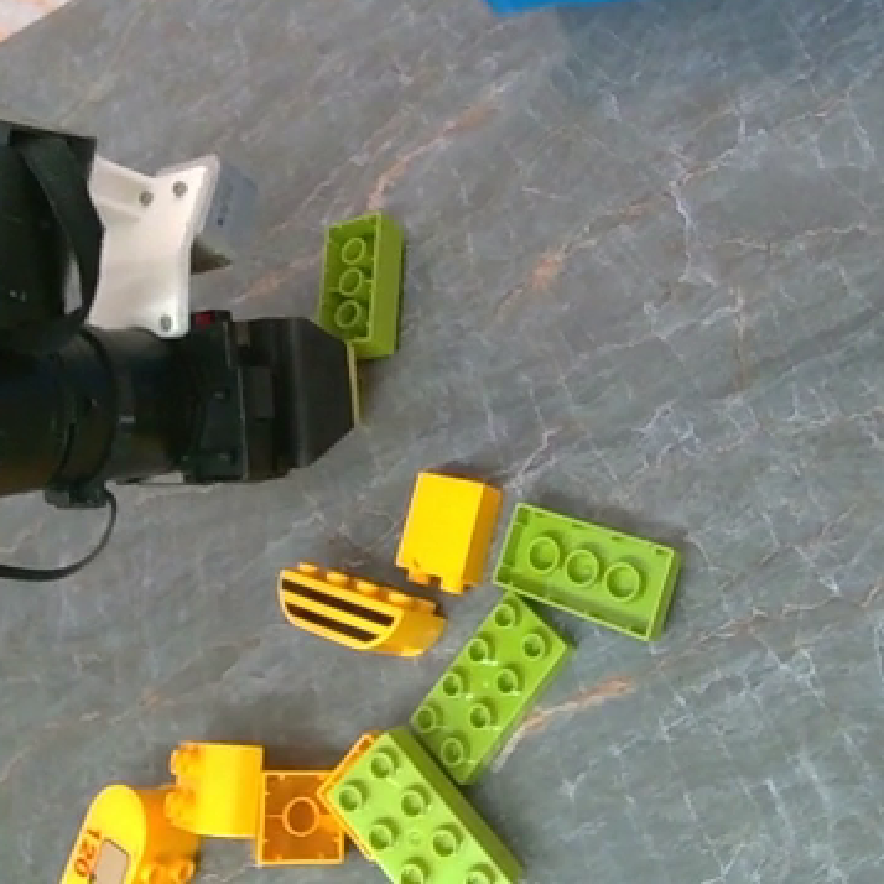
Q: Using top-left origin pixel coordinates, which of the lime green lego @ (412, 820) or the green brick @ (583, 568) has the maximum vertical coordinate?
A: The lime green lego
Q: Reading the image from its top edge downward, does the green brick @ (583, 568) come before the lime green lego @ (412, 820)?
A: Yes
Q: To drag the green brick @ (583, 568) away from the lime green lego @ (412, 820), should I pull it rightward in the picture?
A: Yes
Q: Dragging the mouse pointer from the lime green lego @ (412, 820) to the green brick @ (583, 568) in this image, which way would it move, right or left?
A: Right
